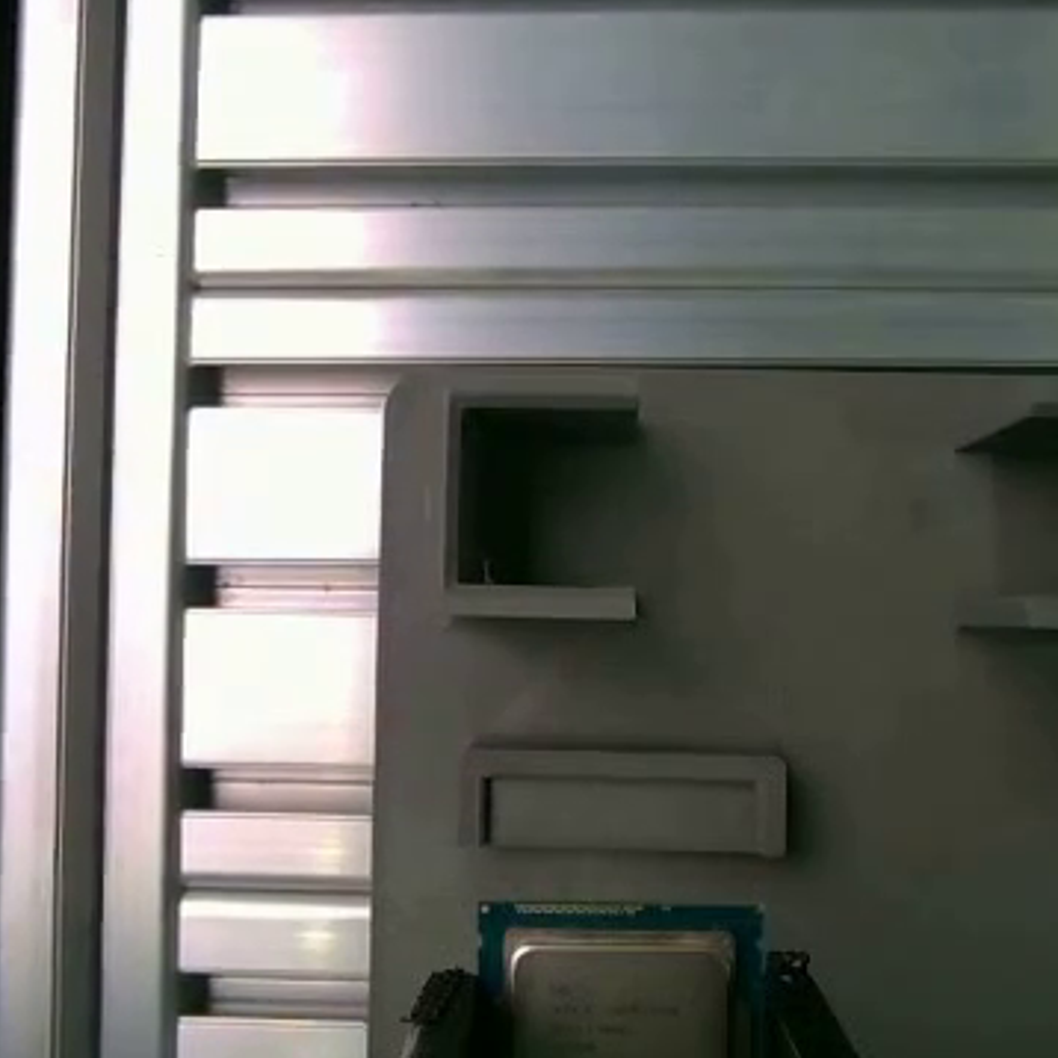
The grey fixture block @ (633, 802) has a width of 1.7 cm.
Between the small square cpu @ (628, 1000) and the grey fixture block @ (633, 802), the object deeper in the scene is the grey fixture block.
The length of the grey fixture block @ (633, 802) is about 5.7 cm.
